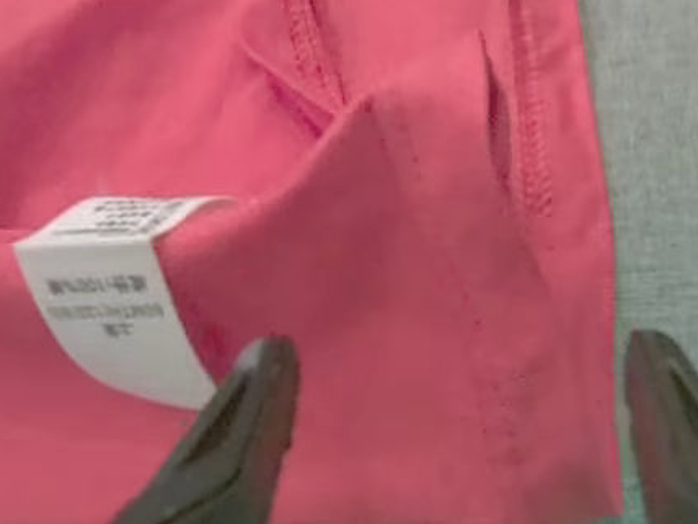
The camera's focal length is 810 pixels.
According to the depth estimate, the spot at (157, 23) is 20 cm from the camera.
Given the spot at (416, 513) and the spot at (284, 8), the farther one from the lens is the spot at (284, 8).
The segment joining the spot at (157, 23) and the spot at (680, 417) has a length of 16 cm.
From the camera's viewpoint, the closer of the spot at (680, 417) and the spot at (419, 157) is the spot at (680, 417).
